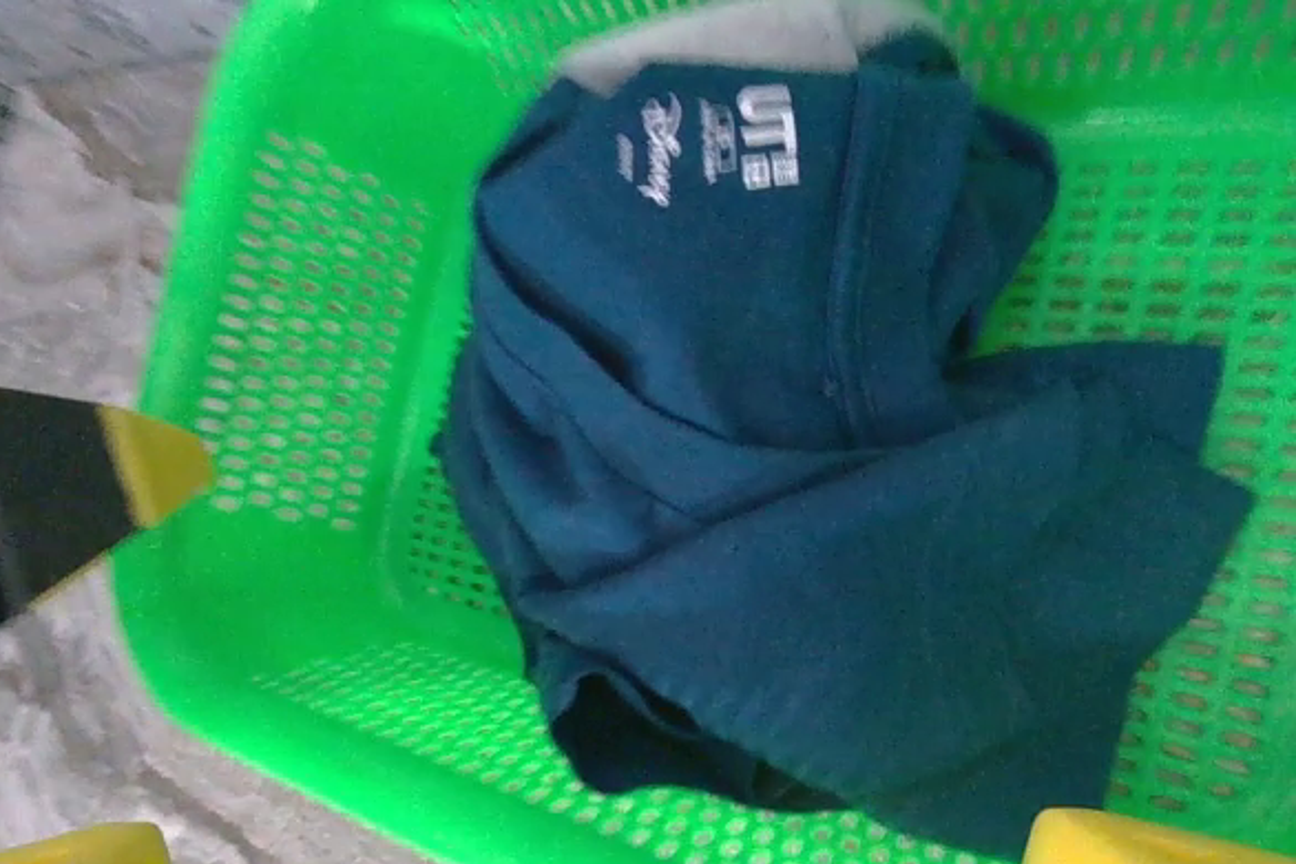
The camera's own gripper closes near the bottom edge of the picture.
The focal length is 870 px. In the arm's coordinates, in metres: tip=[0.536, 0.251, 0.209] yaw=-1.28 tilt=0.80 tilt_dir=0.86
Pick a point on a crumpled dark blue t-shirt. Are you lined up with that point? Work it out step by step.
Crumpled dark blue t-shirt: pixel (810, 489)
Going straight down, the gripper lands at: (856, 778)
Error right in the image ≈ -0.001 m
Error up in the image ≈ 0.064 m
Image right, in the arm's axes = (cos(yaw), sin(yaw)) = (cos(-1.28), sin(-1.28)) = (0.287, -0.958)
Image up, in the arm's axes = (-sin(yaw), cos(yaw)) = (0.958, 0.287)
Move = error right × image right + error up × image up = -0.001 × (0.287, -0.958) + 0.064 × (0.958, 0.287) = (0.061, 0.019) m
New position = tip + move = (0.536, 0.251) + (0.061, 0.019) = (0.597, 0.270) m
Length of the move = √(0.061² + 0.019²) = 0.064 m
Lined up (within 0.02 m)? 0.064 ≥ 0.02, so no
